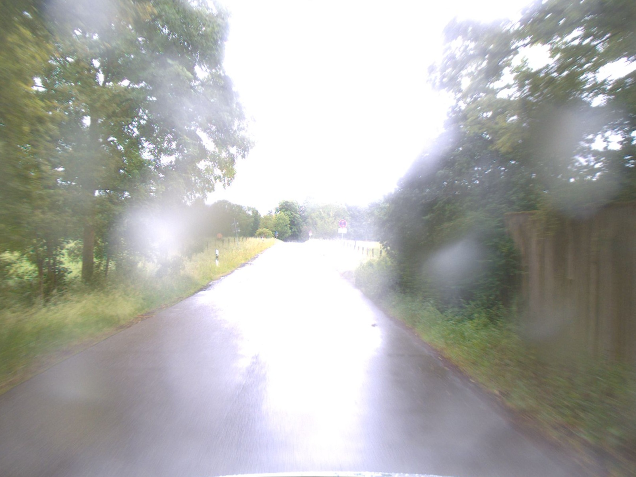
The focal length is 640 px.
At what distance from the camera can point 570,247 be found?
938 centimetres

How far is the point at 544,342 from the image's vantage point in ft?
29.2

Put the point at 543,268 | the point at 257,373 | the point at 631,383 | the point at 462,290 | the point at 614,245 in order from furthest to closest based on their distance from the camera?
the point at 462,290
the point at 543,268
the point at 614,245
the point at 257,373
the point at 631,383

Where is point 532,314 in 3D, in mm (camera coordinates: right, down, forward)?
(3594, 1210, 10809)

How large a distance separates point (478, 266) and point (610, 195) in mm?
3052

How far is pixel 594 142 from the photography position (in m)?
12.6

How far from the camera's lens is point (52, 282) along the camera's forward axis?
15.3m

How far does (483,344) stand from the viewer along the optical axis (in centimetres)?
867

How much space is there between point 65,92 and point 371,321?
314 inches

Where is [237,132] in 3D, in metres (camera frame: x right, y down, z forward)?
(-2.36, -2.96, 18.64)

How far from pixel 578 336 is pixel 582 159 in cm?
637

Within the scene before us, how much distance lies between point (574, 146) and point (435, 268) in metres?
3.72

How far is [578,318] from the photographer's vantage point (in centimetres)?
907

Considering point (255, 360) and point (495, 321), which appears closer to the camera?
point (255, 360)

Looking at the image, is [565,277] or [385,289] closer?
[565,277]

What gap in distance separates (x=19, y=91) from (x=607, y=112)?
8707 millimetres

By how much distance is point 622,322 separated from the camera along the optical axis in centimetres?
787

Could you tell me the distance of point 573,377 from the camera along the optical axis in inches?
283

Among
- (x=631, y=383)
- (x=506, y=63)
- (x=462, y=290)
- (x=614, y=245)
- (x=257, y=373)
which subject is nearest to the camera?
(x=631, y=383)

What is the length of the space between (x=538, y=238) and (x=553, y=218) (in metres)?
1.38

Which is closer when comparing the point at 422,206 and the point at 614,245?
the point at 614,245

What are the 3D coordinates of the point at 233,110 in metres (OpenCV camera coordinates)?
(-2.38, -3.41, 17.93)

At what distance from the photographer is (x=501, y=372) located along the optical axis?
731cm
